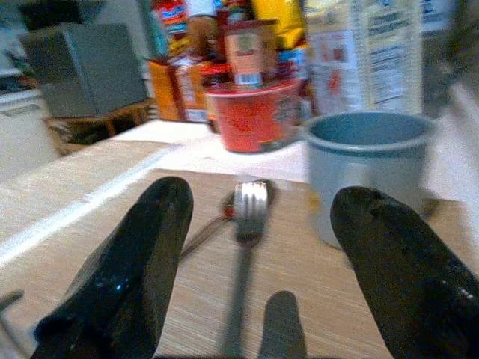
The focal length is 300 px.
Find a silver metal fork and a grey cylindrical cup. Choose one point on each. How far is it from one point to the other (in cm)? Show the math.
Silver metal fork: at (245, 225), depth ≈ 24.0 cm
Grey cylindrical cup: at (367, 172), depth ≈ 16.5 cm
Offset across the image ≈ 7.8 cm
Depth offset = 24.0 - 16.5 = 7.5 cm
Straight-line distance = √(offset across the image² + depth offset²) = √(7.8² + 7.5²) = 10.8 cm
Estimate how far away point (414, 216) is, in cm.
7.4
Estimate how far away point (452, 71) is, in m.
0.425
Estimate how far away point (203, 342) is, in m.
0.156
